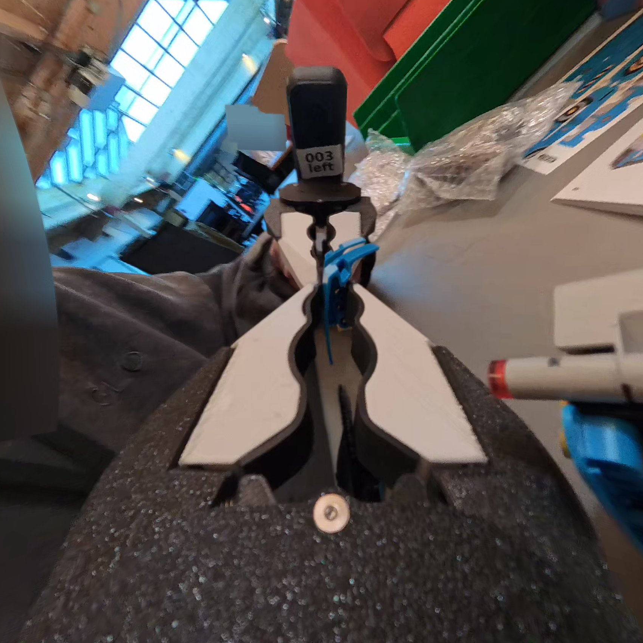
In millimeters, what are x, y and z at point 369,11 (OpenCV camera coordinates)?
(75, -474, 460)

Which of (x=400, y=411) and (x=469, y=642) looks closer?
(x=469, y=642)

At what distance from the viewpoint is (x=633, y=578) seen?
0.327 ft

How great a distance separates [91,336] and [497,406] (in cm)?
36.8

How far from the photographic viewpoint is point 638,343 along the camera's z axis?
0.045m

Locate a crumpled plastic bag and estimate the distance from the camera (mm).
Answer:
[444, 163], 285 mm

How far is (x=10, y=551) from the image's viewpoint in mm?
193

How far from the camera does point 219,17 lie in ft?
15.694

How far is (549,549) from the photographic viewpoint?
0.049 meters

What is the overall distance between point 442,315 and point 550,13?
37.9 centimetres

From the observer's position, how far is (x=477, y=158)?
0.257m

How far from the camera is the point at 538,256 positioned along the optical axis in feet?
0.658

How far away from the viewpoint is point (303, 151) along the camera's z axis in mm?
260

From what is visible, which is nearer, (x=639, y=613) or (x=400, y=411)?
(x=400, y=411)

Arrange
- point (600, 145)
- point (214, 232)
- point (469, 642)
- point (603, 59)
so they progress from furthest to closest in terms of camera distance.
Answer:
point (214, 232) > point (603, 59) > point (600, 145) > point (469, 642)

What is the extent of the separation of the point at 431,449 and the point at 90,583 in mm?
62

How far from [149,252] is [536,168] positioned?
4.268ft

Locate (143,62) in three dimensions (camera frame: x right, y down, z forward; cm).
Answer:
(-276.6, -402.7, 484.7)
